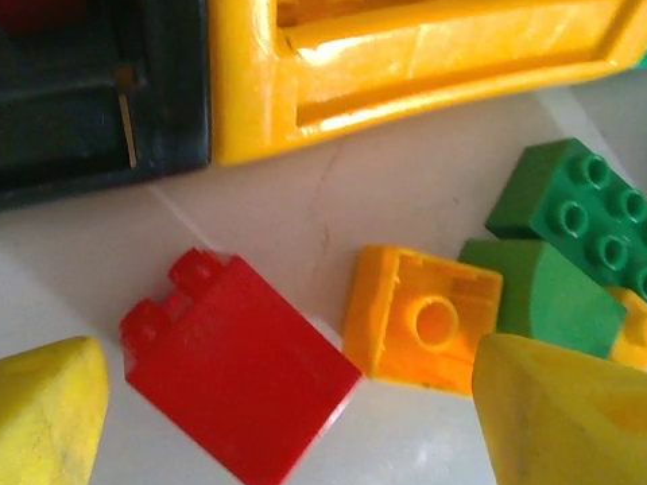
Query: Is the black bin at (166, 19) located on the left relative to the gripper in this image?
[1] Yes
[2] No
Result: [1] Yes
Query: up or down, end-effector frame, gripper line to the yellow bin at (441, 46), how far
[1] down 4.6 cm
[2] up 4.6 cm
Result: [2] up 4.6 cm
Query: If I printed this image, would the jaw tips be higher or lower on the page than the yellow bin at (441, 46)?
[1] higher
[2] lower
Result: [2] lower
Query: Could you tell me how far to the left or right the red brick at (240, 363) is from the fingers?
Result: left 1.0 cm
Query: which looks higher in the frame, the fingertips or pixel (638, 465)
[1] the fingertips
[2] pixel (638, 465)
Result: [1] the fingertips
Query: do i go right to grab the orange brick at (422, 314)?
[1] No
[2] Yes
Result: [2] Yes
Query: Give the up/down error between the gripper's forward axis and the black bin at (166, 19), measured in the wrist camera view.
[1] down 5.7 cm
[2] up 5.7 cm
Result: [2] up 5.7 cm
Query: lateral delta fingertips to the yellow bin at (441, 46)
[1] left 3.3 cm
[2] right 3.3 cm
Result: [2] right 3.3 cm
